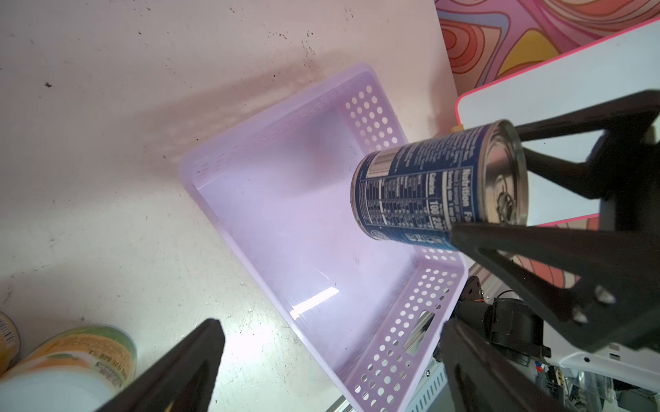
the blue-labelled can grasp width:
64 millimetres
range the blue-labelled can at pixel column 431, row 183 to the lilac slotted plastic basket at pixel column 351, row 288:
227 millimetres
